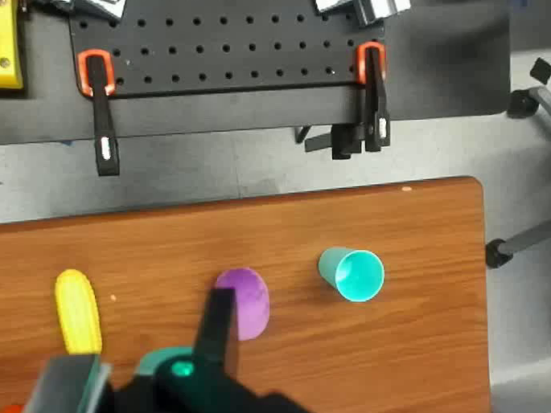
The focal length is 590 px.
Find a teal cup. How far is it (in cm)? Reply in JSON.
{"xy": [349, 267], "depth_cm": 58.9}
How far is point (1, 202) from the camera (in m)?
1.18
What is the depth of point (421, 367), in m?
0.68
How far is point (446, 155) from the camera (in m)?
1.46
